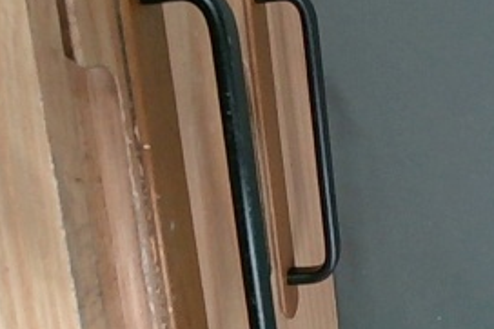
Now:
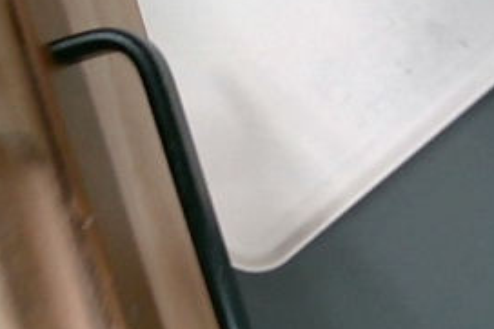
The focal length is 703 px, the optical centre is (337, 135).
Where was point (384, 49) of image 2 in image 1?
out of view
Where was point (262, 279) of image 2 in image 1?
out of view
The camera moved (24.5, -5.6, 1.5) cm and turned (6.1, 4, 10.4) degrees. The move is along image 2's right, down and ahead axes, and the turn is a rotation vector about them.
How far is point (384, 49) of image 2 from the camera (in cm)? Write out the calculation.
Match in image 1: out of view, so can't triangulate
Estimated depth: about 46.6 cm
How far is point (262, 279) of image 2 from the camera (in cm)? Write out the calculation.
Match in image 1: out of view, so can't triangulate
Estimated depth: about 48.9 cm
